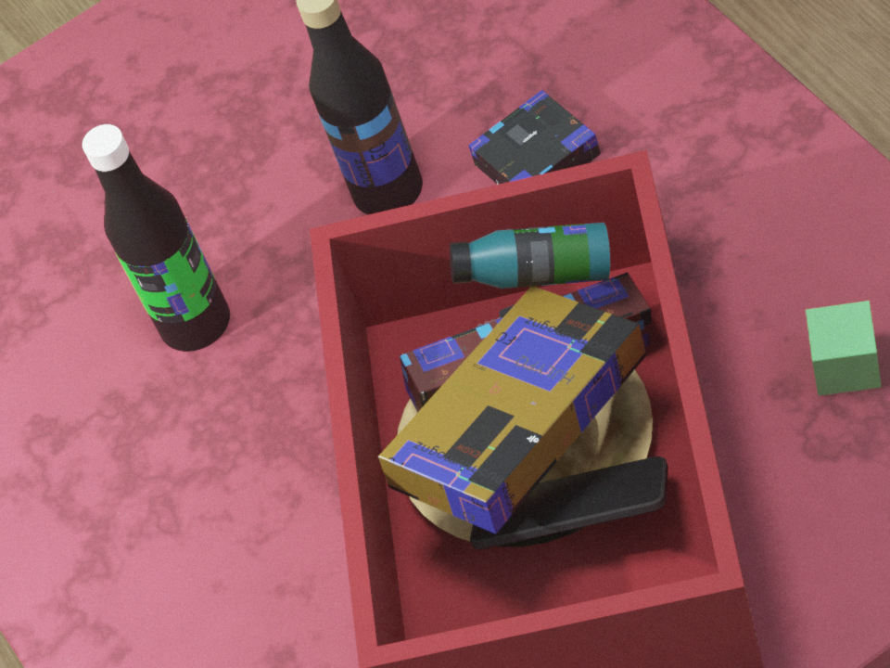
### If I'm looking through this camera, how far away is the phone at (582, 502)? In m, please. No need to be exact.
1.8 meters

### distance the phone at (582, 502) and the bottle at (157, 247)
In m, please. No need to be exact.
0.4 meters

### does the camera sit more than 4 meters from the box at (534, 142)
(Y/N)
N

